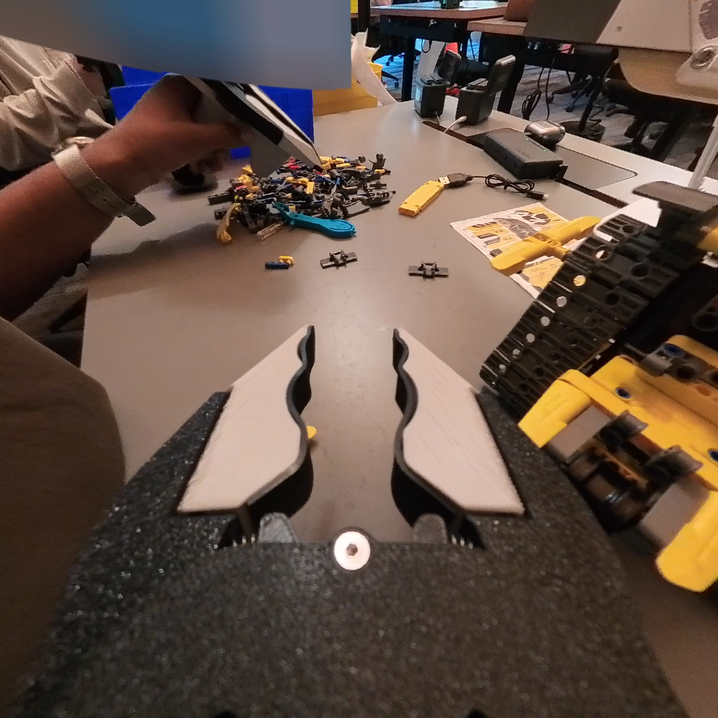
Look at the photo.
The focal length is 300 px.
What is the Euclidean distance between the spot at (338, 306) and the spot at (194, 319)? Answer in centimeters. About 12.7 cm.
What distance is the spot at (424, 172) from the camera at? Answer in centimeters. It's 45.0 cm away.
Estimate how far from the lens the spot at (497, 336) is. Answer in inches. 9.6 in from the camera.
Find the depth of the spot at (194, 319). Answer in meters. The spot at (194, 319) sits about 0.266 m away.
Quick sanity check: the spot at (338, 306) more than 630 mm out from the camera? No
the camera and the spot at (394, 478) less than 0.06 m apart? No
